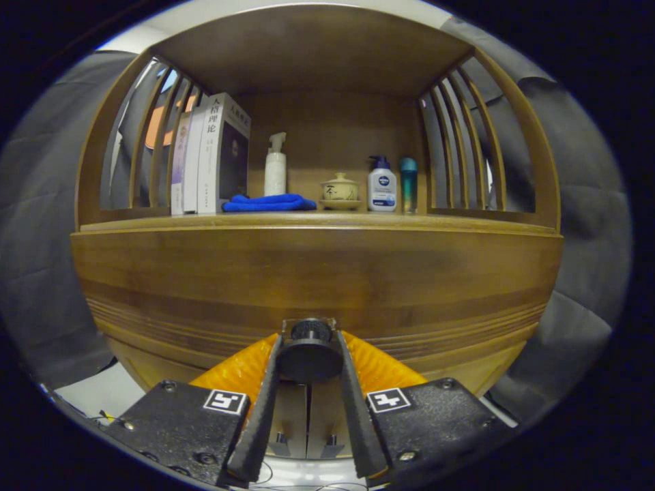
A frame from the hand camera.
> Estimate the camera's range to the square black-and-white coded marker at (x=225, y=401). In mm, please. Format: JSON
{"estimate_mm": 53}
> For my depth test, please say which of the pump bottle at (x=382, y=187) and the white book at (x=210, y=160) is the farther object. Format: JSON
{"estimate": "pump bottle"}
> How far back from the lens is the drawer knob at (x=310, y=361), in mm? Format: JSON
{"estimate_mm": 98}
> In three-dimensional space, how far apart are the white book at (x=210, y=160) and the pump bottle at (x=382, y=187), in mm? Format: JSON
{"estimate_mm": 330}
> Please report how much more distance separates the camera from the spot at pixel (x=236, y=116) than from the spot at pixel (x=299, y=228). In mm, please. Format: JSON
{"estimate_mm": 206}
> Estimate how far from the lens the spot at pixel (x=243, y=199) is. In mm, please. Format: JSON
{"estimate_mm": 335}
